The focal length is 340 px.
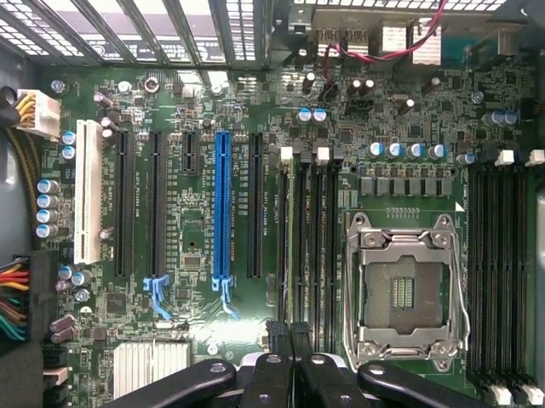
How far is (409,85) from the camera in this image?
0.219 meters

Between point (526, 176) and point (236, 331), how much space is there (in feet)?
0.704

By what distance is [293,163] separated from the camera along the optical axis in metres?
0.210

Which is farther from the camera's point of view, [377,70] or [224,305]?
[377,70]

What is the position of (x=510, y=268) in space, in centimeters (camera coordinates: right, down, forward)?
(15.6, 4.0, 21.7)

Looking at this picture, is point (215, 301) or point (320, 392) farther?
point (215, 301)

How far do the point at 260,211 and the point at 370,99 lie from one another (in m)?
0.100

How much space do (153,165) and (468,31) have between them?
207 mm

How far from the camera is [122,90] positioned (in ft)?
0.691

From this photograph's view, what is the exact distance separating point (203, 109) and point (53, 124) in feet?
0.299

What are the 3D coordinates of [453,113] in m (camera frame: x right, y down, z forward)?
(0.120, -0.062, 0.219)

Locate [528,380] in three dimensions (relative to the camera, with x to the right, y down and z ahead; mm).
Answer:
(162, 109, 210)

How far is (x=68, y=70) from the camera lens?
210mm

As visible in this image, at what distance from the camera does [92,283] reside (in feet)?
0.689

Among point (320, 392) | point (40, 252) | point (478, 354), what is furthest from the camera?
point (478, 354)

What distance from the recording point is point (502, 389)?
0.669 ft

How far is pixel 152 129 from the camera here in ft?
0.696

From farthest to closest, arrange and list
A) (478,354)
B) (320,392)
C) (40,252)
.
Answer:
(478,354), (40,252), (320,392)

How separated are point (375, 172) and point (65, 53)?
7.91 inches

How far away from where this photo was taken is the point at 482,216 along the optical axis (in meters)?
0.218

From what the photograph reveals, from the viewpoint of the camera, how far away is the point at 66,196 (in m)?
0.209

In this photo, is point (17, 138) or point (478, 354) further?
point (478, 354)

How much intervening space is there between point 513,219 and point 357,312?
0.394 feet
